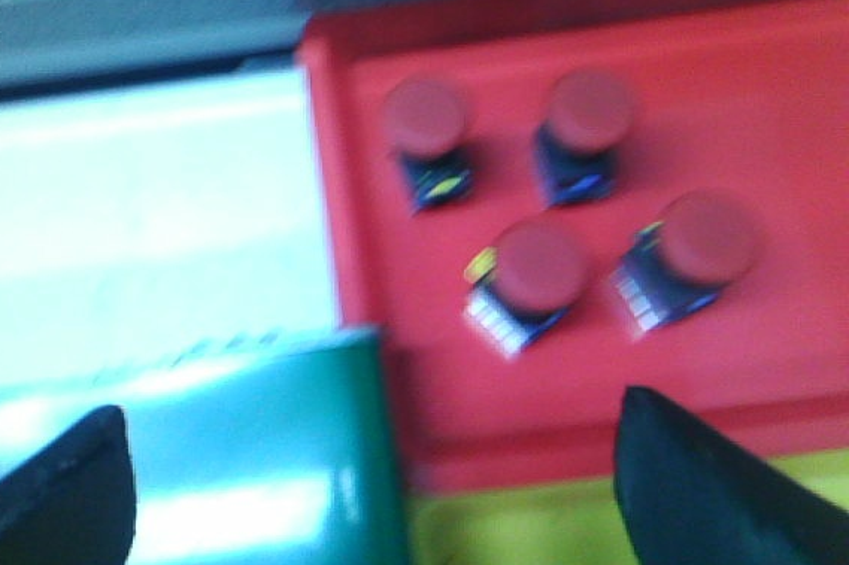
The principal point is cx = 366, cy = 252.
Please state where the red button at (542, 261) is relative to the camera as three numbers (x, y, z) in millimeters, using axes x forward, y right, z down.
=> (284, 68, 3)
